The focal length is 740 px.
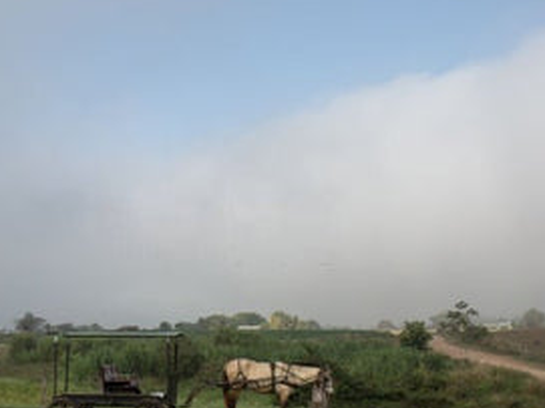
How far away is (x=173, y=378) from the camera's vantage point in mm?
17758

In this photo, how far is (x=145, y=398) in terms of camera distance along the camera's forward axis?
56.8 feet

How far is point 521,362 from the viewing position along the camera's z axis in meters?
46.7

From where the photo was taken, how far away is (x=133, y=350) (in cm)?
3625

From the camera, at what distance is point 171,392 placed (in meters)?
18.0

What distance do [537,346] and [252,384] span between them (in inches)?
1748

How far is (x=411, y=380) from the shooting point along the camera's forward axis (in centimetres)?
2752

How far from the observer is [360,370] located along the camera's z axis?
91.4 ft

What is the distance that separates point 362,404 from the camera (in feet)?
85.4

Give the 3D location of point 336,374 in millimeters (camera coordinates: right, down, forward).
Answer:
(2281, 6171, 26342)

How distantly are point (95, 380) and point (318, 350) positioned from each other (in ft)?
33.4

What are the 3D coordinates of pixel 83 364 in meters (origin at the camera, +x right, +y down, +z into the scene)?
(-9.45, 8.08, 35.99)

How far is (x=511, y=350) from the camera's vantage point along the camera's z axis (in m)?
56.1

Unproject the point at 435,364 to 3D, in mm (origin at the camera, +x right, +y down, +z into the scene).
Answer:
(6778, 6786, 30995)

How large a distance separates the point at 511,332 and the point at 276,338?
36.2 meters
